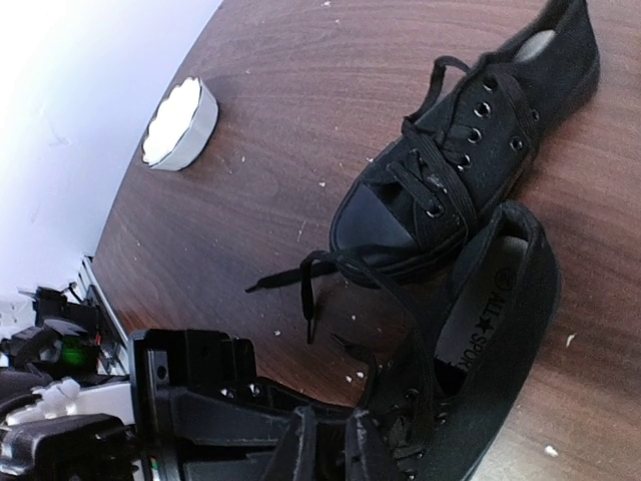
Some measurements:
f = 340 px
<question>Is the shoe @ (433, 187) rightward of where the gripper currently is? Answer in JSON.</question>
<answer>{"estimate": true}</answer>
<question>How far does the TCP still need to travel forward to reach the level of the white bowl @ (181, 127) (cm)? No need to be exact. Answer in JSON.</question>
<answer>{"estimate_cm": 36}</answer>
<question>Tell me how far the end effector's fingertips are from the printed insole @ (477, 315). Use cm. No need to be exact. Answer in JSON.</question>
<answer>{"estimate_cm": 12}</answer>
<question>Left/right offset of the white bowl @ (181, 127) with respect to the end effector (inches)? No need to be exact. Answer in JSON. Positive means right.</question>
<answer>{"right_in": -7}</answer>
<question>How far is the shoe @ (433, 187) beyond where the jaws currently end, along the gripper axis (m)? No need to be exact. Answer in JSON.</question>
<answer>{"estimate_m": 0.12}</answer>
